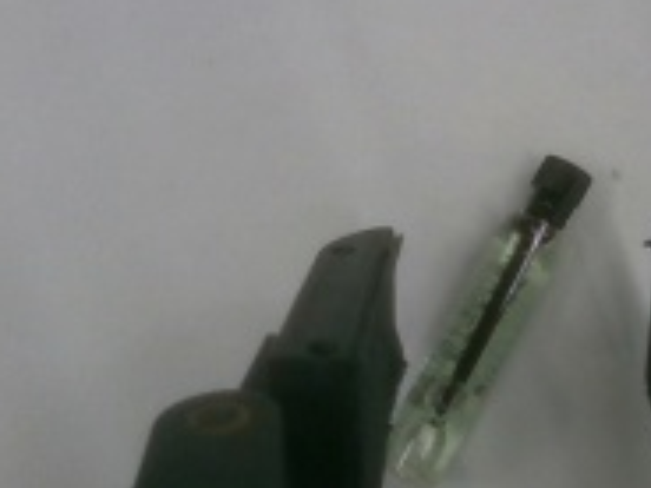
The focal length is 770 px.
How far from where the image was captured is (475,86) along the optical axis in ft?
0.392

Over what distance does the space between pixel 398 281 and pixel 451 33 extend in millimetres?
40

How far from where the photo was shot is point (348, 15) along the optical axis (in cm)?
12.4

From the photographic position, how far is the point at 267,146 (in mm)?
126

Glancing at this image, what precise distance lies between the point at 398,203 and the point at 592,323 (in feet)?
0.117

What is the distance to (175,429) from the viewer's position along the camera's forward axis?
68mm

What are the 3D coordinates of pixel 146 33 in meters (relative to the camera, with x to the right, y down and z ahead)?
(-0.028, -0.034, 0.130)

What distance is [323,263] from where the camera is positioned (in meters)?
0.089

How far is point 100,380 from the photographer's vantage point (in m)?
0.129

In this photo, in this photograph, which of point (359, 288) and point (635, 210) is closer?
point (359, 288)

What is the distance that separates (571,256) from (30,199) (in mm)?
87

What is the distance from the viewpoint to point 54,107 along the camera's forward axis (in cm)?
13.3

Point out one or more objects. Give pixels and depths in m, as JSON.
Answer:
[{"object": "black cap", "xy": [560, 189], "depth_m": 0.112}]

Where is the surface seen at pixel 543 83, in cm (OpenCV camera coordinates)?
(3.4, -2.5, 11.7)

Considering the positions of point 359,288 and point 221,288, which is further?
point 221,288

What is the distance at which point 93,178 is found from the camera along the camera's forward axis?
0.429 feet

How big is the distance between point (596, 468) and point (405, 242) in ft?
0.150

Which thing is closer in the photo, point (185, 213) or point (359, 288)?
point (359, 288)
